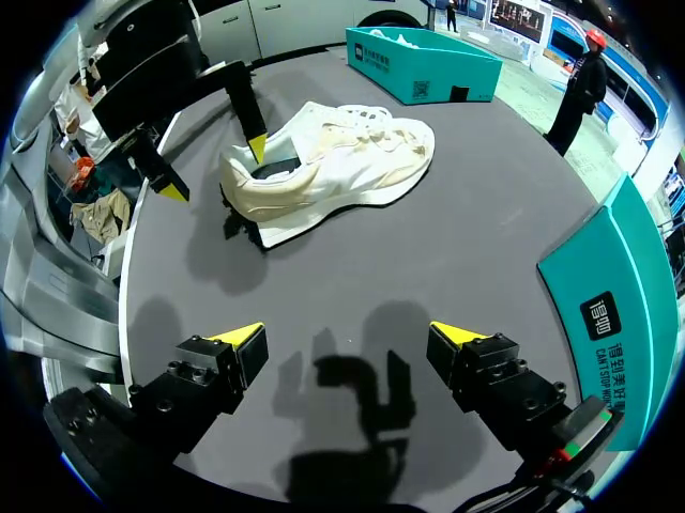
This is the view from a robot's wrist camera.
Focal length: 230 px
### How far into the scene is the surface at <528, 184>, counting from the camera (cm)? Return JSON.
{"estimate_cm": 29.6}

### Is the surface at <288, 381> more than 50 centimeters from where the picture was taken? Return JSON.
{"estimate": false}

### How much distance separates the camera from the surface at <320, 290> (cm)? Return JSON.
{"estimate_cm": 23.8}

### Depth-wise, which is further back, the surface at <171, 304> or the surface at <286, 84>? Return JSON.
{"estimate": "surface at <286, 84>"}

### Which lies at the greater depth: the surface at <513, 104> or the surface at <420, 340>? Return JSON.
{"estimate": "surface at <513, 104>"}

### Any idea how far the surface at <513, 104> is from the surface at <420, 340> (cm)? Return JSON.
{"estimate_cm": 73.4}

